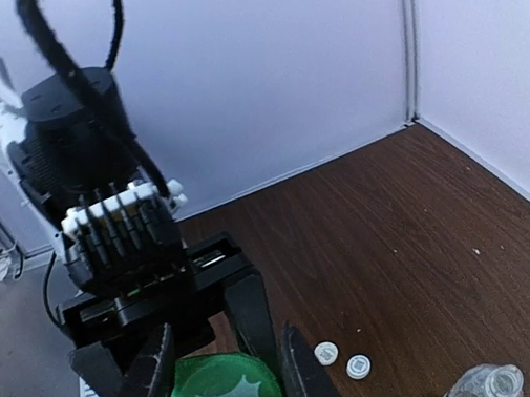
Counting pixel columns from the left edge, does the white cap near <359, 363> sit in a lower-numbered column than the bottle near <490, 387>?

yes

To have a horizontal scan of the image reach the bottle near <490, 387> before the white cap near <359, 363>, should it begin at the left or right edge?

right

Which would a lidar pulse from the camera bounce back from sooner: the white cap near <359, 363> or the bottle near <490, 387>?

the bottle

